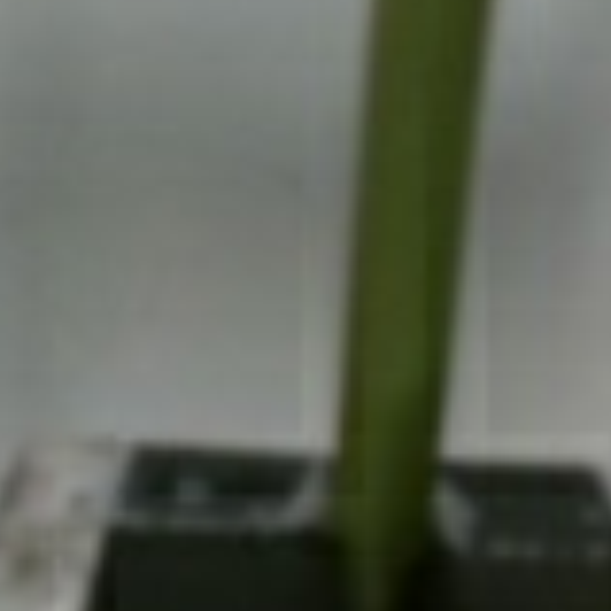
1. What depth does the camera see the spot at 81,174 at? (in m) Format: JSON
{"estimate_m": 0.182}
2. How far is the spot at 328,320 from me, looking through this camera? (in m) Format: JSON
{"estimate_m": 0.191}
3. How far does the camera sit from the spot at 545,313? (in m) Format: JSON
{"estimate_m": 0.190}
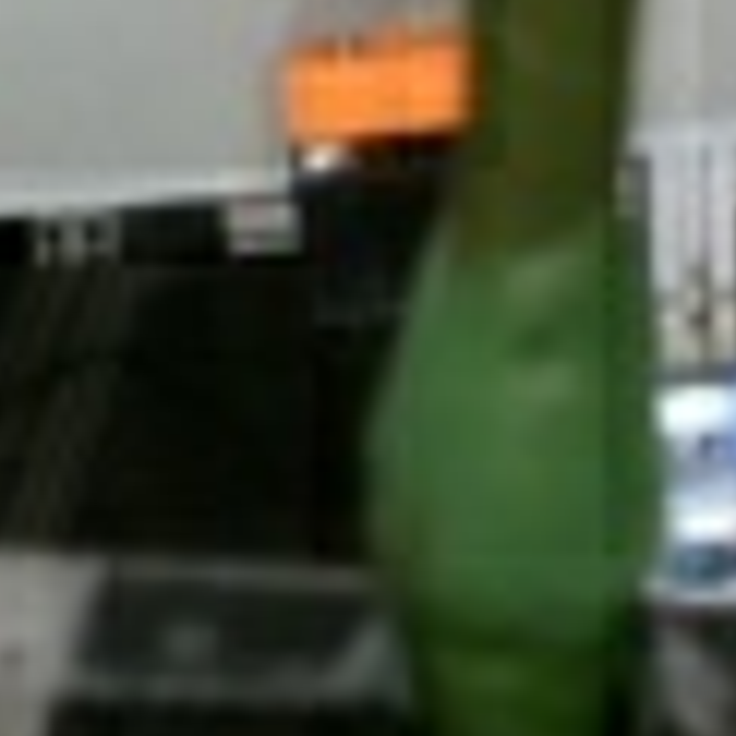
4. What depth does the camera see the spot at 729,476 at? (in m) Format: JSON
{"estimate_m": 0.492}
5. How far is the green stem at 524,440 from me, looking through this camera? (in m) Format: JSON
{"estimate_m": 0.063}
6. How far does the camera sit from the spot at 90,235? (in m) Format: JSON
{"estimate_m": 1.161}
